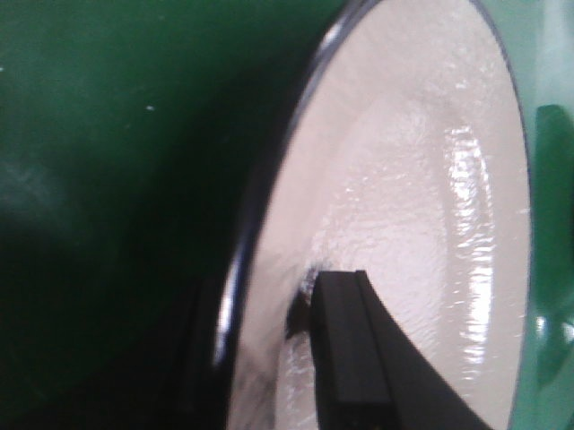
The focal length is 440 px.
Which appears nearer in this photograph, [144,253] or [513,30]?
[144,253]

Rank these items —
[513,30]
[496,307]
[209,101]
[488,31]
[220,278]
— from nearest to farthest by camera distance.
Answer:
[220,278] → [209,101] → [488,31] → [496,307] → [513,30]

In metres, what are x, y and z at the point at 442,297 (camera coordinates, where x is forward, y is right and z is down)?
(0.197, 0.073, 0.046)

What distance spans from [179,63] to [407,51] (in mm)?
69

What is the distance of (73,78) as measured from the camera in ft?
0.407

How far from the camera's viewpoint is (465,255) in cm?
20.3

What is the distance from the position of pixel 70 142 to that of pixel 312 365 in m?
0.090

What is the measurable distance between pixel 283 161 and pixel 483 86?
12.1cm

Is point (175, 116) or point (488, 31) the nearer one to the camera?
point (175, 116)

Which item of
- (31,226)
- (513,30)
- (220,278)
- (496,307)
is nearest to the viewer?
(220,278)

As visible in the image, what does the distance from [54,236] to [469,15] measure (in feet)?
0.489

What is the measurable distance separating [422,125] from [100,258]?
116 mm

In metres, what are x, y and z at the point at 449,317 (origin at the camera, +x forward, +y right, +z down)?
(0.201, 0.077, 0.056)

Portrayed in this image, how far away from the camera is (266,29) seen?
15.6 cm

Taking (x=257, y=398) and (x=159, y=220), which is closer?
(x=257, y=398)

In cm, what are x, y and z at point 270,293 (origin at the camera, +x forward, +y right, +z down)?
(9.9, -0.2, 2.2)

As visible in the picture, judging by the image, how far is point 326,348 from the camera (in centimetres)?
8.0

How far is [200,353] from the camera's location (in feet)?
0.252

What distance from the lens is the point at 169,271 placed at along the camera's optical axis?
5.28 inches

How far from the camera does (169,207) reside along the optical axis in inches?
5.34

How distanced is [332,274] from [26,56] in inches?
3.79

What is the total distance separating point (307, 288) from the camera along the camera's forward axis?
11.9 centimetres

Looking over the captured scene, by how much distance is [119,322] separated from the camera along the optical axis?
0.415 feet
